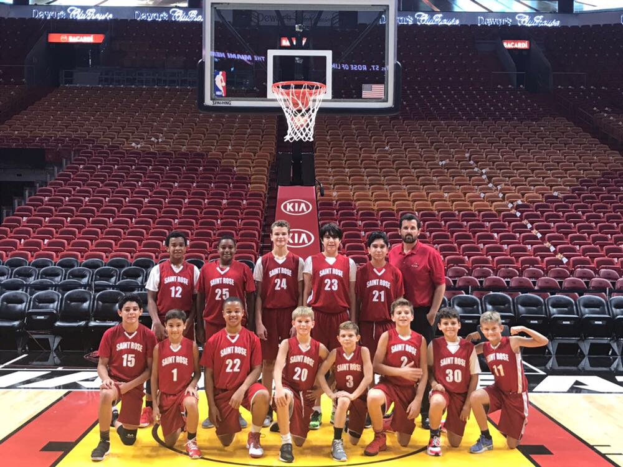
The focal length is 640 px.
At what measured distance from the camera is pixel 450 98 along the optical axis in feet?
66.5

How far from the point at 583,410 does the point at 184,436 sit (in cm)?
347

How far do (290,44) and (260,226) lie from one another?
3.74 m

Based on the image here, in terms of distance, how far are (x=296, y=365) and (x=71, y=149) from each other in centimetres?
1181

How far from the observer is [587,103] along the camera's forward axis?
1955cm

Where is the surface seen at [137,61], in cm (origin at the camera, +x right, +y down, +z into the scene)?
(-591, -583, 2181)

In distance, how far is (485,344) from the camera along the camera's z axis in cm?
510

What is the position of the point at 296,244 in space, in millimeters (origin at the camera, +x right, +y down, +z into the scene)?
(-176, 131, 7730)

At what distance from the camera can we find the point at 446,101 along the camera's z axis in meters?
19.9

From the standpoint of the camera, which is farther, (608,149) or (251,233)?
(608,149)

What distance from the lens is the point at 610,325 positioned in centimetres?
805

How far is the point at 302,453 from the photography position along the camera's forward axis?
4.65 metres

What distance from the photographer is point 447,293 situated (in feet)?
28.3

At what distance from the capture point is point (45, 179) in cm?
1516

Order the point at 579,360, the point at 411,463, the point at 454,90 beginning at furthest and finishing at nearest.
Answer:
the point at 454,90 > the point at 579,360 > the point at 411,463

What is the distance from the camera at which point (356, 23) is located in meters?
19.1

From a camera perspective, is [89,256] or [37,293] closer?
[37,293]

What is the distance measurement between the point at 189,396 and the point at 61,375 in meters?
2.87

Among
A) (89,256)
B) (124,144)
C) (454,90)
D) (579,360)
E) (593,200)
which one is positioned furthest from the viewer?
(454,90)

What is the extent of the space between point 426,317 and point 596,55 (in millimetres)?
20343

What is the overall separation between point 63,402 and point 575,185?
11.3 m

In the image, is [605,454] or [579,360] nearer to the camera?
[605,454]

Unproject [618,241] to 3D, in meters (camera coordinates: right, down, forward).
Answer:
(5.21, 0.14, 10.89)
